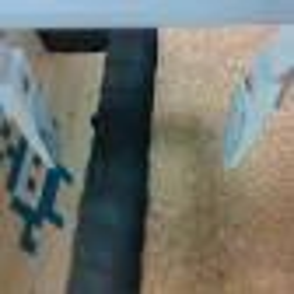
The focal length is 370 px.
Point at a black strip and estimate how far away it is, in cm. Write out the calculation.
Pixel: (113, 176)
Edge pixels: (92, 159), (144, 163)
Span in the image = √((144 - 92)² + (163 - 159)²) = 52 px
Real span ≈ 2.4 cm
Depth = focal length · real span / span in the image = 370 · 2.4 / 52 = 17.1 cm
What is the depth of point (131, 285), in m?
0.146
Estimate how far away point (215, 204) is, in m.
0.304
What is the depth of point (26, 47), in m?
0.226
